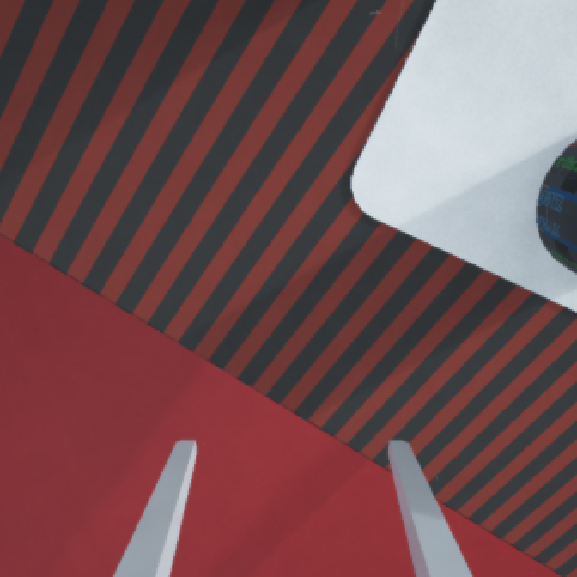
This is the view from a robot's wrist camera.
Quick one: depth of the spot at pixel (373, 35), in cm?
Depth: 17.8 cm.
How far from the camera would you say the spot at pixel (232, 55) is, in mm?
180 mm from the camera.
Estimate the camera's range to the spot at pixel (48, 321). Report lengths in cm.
119.4 cm or so.
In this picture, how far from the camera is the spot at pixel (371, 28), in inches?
Roughly 7.0 in.
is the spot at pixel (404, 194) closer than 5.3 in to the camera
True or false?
false
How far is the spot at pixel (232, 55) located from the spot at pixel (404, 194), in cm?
That's roughly 7.3 cm.
